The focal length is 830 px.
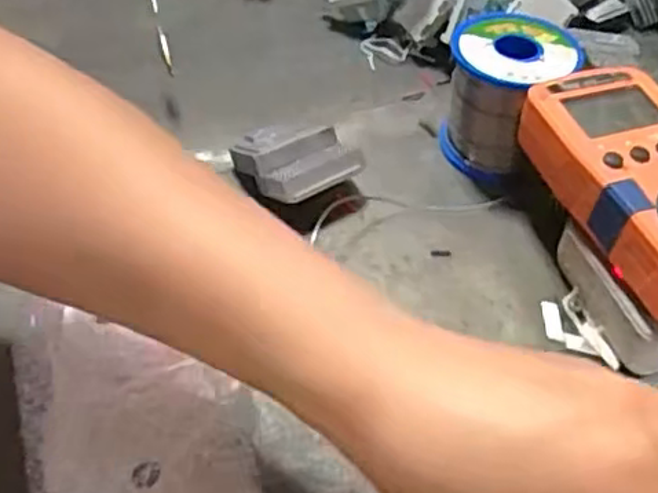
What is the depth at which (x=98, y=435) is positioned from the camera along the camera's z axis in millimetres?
302

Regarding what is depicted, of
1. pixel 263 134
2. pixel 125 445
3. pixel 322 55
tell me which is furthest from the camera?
pixel 322 55

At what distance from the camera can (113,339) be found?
1.094 feet

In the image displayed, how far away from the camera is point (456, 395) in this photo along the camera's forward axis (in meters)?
0.222

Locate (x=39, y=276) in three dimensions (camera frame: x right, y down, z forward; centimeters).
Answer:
(-8.8, 0.8, 27.2)

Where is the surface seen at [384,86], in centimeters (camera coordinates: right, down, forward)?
(3.3, -9.3, 47.5)

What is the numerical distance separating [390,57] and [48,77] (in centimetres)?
27.0

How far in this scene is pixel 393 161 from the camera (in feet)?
1.418

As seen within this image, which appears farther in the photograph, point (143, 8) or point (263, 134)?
point (143, 8)

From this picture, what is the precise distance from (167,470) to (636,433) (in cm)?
15.6

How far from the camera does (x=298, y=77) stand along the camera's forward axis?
474 mm

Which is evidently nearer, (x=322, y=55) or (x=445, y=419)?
(x=445, y=419)

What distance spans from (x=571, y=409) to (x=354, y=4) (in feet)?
1.134

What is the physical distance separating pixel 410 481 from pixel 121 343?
15.0 centimetres

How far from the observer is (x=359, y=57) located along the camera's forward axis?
49.7cm

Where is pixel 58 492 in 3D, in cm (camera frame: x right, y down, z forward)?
(-8.4, 7.7, 28.5)

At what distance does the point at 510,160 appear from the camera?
16.35 inches

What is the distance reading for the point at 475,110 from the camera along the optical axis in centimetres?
40.7

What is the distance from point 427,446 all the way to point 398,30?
34.1 cm

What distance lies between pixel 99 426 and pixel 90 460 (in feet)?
0.045

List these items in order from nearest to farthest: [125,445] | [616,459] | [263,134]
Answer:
[616,459] < [125,445] < [263,134]

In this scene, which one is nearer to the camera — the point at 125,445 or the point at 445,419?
the point at 445,419

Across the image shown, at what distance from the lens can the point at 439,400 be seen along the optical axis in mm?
221
